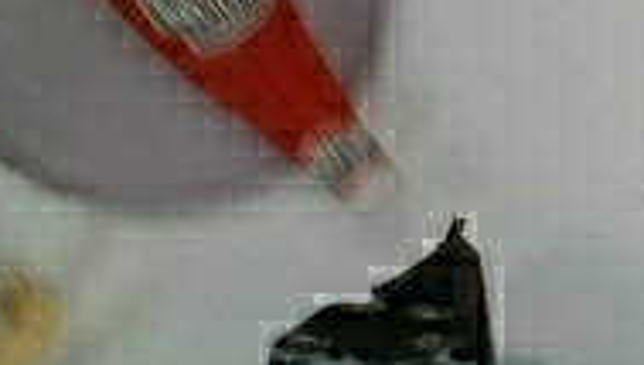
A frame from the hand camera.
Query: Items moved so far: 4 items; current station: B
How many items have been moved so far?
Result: 4 items
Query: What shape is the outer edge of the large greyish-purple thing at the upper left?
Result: Its edge is rounded, like part of a circle.
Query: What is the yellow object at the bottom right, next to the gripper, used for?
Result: There's no yellow object there; the yellowish one is at the lower left.
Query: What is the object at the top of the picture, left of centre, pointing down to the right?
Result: A red ketchup bottle
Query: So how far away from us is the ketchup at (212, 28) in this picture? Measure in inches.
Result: 21.0 inches.
